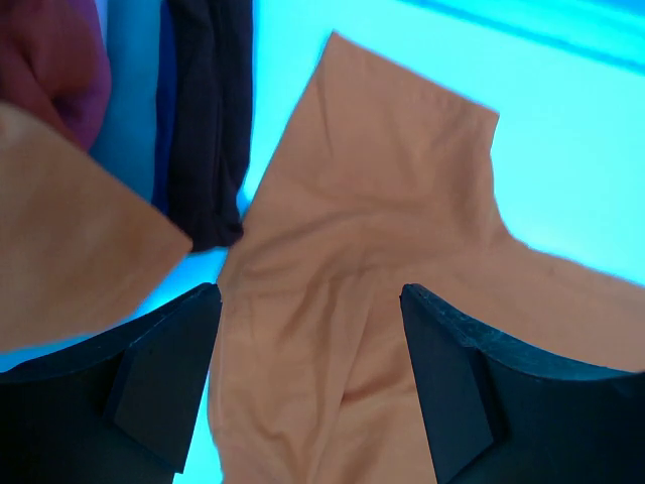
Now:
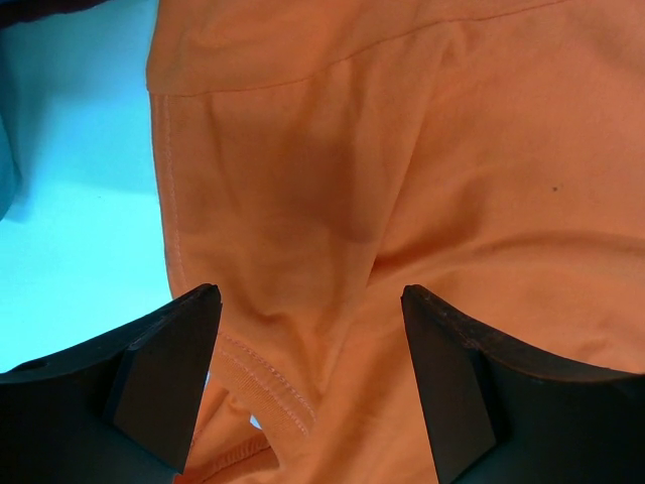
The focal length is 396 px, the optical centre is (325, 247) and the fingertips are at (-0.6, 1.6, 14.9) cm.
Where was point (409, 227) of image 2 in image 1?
[364, 373]
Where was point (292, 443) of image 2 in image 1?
out of view
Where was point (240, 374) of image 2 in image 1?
[250, 478]
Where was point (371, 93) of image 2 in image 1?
[339, 300]
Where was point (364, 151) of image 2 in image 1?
[336, 328]
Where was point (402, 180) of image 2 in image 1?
[358, 344]
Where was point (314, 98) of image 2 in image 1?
[309, 301]
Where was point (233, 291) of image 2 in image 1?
[251, 415]
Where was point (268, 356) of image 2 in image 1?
[271, 464]
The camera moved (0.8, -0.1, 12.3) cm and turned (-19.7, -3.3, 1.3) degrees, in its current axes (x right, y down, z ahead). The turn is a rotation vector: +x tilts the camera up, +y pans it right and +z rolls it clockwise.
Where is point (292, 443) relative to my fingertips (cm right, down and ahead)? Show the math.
In image 1: out of view, so can't triangulate
Depth ~ 19.6 cm
Right of the camera = (x - centre x) * depth / focal length = (292 - 325) * 19.6 / 396 = -1.6 cm
Down from the camera = (y - centre y) * depth / focal length = (443 - 247) * 19.6 / 396 = 9.7 cm
From the fingertips = (right, down, depth) - fingertips = (-1.6, 9.7, 19.6) - (-0.6, 1.6, 14.9) = (-1.0, 8.1, 4.7) cm
Between the fingers? no
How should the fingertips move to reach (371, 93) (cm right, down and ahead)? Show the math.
In image 1: (339, 300)
Lens distortion: small
With the camera's turn undone = (339, 300) rotated by (19.7, 3.3, -1.3) degrees = (362, 162)
Shift in y = 162 - 93 = 69 px
Pixels from centre = 162 - 247 = -85 px
Depth = (focal length * move down - pixels from centre * move ahead) / shift = (396 * (-0.1) - (-85) * 12.3) / 69 = (-39.6 - (-1045.5)) / 69 = 1005.9 / 69 = 14.6 cm
Right of the camera = (x - centre x) * depth / focal length = (371 - 325) * 14.6 / 396 = 1.7 cm
Down from the camera = (y - centre y) * depth / focal length = (93 - 247) * 14.6 / 396 = -5.7 cm
From the fingertips = (right, down, depth) - fingertips = (1.7, -5.7, 14.6) - (-0.6, 1.6, 14.9) = (2.3, -7.3, -0.3) cm
Between the fingers? no
